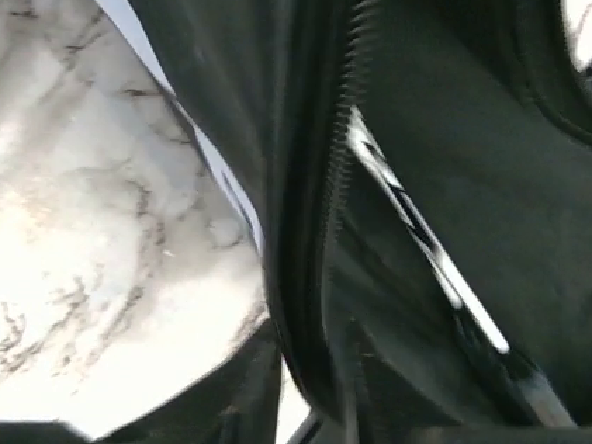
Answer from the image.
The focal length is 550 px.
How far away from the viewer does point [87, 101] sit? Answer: roughly 24.7 cm
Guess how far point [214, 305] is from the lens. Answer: roughly 31.5 cm
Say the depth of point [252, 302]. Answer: roughly 33.0 cm
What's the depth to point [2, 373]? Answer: roughly 25.6 cm
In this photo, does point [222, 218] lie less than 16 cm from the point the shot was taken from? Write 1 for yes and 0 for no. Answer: 0
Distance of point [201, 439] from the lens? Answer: roughly 7.1 cm
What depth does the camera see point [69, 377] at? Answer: roughly 27.5 cm
